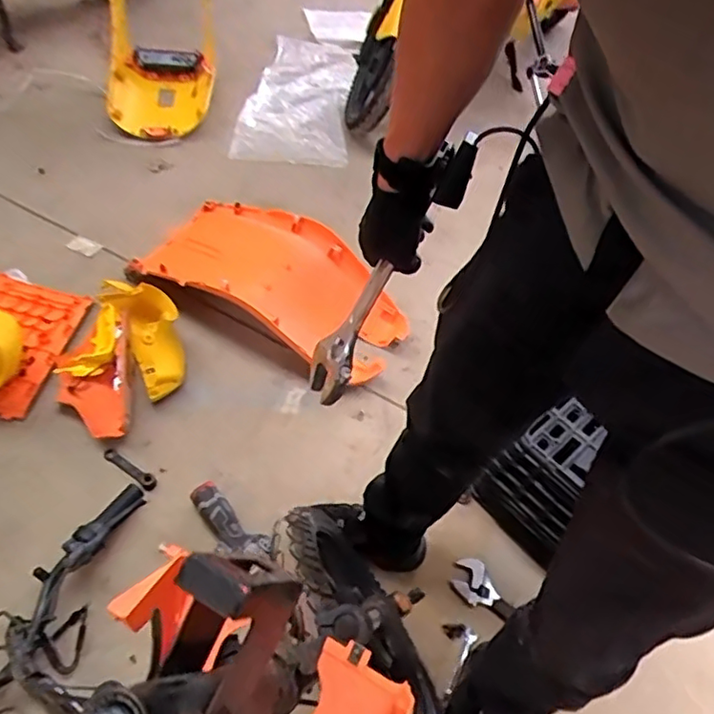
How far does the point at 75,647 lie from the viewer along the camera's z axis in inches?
39.68

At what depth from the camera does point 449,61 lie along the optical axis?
1.566 feet

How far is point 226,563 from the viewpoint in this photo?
36.1 centimetres

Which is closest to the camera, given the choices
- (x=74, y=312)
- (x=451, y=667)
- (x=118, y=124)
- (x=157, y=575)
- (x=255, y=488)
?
(x=157, y=575)

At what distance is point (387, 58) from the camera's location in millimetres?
1839

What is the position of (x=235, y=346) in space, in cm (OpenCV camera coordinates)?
(-25.9, -2.3, 129.5)

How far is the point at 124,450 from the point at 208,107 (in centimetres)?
118.3

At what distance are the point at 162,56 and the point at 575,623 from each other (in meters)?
2.10

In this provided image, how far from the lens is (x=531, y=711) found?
2.720ft

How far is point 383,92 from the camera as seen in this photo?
1750 millimetres

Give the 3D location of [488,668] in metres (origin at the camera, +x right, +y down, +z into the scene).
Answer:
(0.186, 0.442, 0.865)

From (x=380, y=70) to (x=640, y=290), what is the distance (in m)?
1.62

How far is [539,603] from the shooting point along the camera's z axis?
0.69 m

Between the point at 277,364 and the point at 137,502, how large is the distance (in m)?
0.41

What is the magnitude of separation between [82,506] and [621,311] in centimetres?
109.5

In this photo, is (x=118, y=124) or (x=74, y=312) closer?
(x=74, y=312)

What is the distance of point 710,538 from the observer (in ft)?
1.50

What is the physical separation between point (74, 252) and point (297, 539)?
1.10m

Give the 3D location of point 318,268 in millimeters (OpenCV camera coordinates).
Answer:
(-90, -204, 1412)

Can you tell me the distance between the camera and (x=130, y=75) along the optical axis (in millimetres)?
1928

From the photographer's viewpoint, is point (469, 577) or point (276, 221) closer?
point (469, 577)

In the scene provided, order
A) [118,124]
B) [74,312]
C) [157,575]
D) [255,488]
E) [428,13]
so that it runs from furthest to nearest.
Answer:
[118,124] → [74,312] → [255,488] → [157,575] → [428,13]

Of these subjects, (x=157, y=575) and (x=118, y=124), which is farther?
(x=118, y=124)
